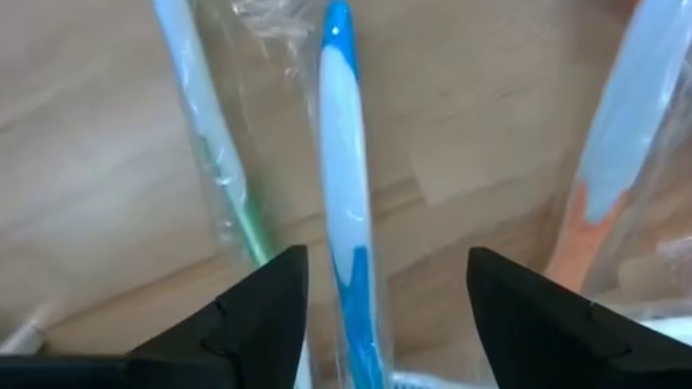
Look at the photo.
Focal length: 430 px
The depth at the blue-and-white toothbrush at (345, 193) is 11 cm.
The depth of the green toothbrush at (202, 126) is 12 cm.
The depth of pixel (4, 213) is 14 cm.
Comparing how far pixel (135, 83) and pixel (122, 258) are from the camera, the nearer is pixel (135, 83).
Pixel (202, 171) lies at roughly 13 cm from the camera.
The z-distance from the camera to pixel (489, 142) is 12 cm.
